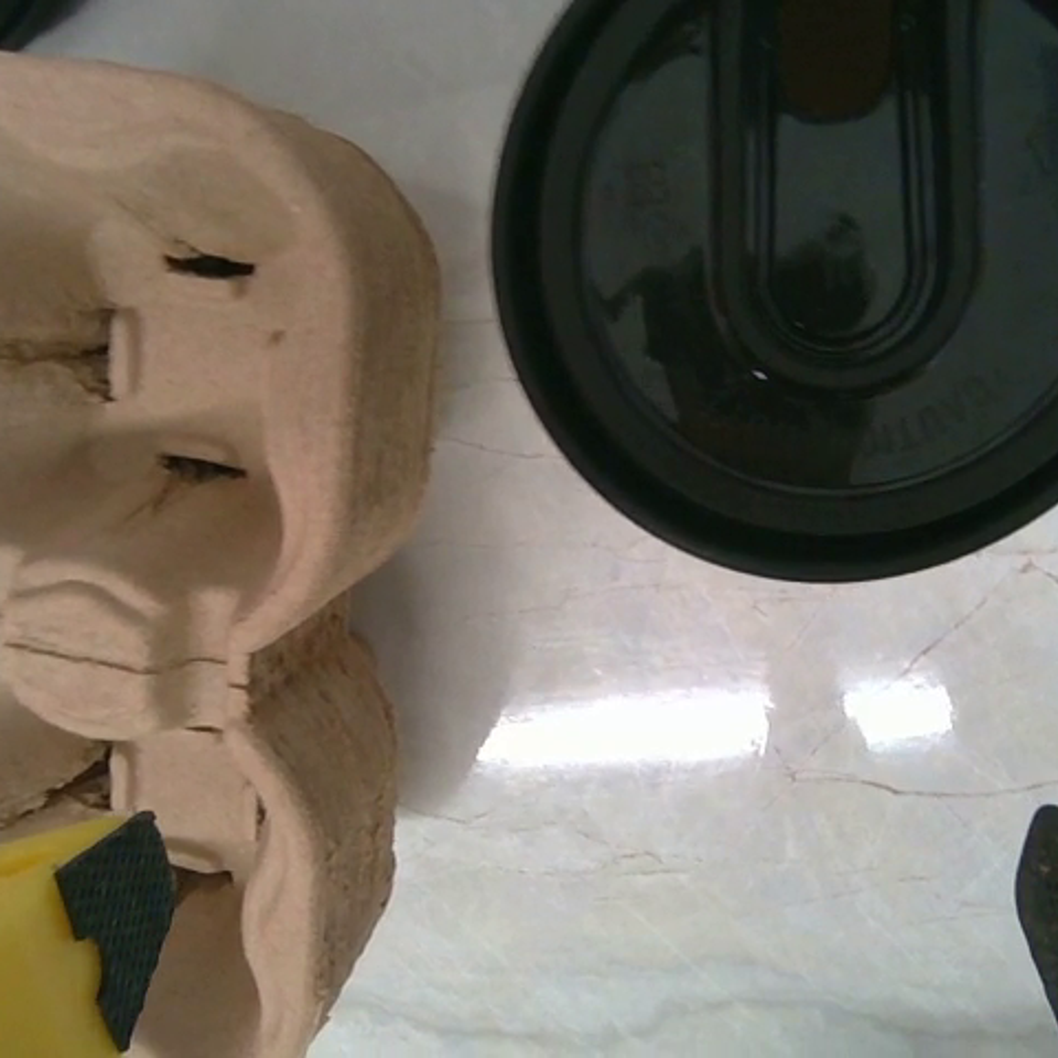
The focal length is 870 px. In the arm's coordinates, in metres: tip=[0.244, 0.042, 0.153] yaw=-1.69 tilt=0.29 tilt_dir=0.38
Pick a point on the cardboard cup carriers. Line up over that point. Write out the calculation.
Cardboard cup carriers: at (128, 441)
Where the gripper would land: (663, 551)
Gap right in the picture ≈ -0.121 m
Gap up in the picture ≈ 0.035 m
Picture right, in the arm's axes = (cos(yaw), sin(yaw)) = (cos(-1.69), sin(-1.69)) = (-0.119, -0.993)
Picture up, in the arm's axes = (-sin(yaw), cos(yaw)) = (0.993, -0.119)
Move = gap right × picture right + gap up × picture up = -0.121 × (-0.119, -0.993) + 0.035 × (0.993, -0.119) = (0.049, 0.116) m
Target = tip + move = (0.244, 0.042) + (0.049, 0.116) = (0.293, 0.158) m
Distance to move = √(0.049² + 0.116²) = 0.126 m
Lined up already (within 0.02 m)? 0.126 ≥ 0.02, so no
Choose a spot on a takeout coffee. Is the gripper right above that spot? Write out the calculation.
Takeout coffee: at (858, 265)
Where the gripper would land: (663, 551)
Gap right in the picture ≈ 0.028 m
Gap up in the picture ≈ 0.063 m
Picture right, in the arm's axes = (cos(yaw), sin(yaw)) = (cos(-1.69), sin(-1.69)) = (-0.119, -0.993)
Picture up, in the arm's axes = (-sin(yaw), cos(yaw)) = (0.993, -0.119)
Move = gap right × picture right + gap up × picture up = 0.028 × (-0.119, -0.993) + 0.063 × (0.993, -0.119) = (0.059, -0.035) m
Target = tip + move = (0.244, 0.042) + (0.059, -0.035) = (0.303, 0.007) m
Distance to move = √(0.059² + (-0.035)²) = 0.069 m
Lined up (within 0.02 m)? 0.069 ≥ 0.02, so no
